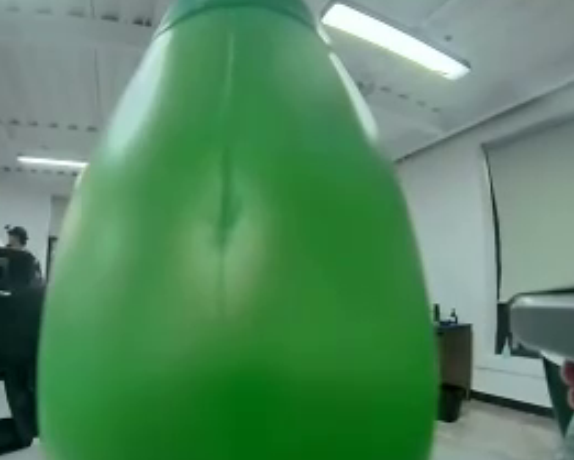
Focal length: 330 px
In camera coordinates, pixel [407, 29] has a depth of 1.9 m.
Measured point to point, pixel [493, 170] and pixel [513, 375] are 2.1 m apart.
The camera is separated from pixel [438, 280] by 3.8 m.
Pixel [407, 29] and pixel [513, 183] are 2.1 m apart.
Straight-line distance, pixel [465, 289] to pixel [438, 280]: 0.4 m.
